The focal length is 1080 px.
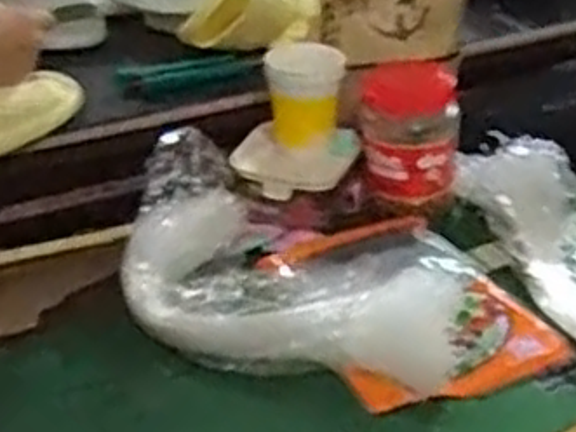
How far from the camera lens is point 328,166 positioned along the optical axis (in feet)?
3.42

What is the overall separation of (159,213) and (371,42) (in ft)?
0.91

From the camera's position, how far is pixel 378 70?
40.31 inches

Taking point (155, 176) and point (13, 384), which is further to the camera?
point (155, 176)

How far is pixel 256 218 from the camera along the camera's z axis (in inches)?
39.64

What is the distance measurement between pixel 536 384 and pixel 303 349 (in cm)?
17.8

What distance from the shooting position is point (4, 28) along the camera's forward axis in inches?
37.43

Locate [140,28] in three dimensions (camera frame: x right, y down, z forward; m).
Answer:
(-0.157, -0.202, 1.180)

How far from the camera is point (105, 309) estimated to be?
36.11 inches

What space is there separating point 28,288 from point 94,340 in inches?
4.67

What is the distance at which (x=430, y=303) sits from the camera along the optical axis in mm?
800

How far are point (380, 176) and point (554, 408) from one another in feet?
1.00

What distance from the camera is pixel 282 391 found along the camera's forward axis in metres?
0.87

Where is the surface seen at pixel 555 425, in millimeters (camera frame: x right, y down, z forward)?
(194, 151, 770)

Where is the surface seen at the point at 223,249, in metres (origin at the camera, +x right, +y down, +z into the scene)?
(-0.056, 0.030, 0.982)

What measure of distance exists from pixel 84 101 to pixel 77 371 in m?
0.27

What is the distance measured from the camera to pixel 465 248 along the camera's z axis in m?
0.97

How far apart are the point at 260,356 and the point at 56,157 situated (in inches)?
11.33

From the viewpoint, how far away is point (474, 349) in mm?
837
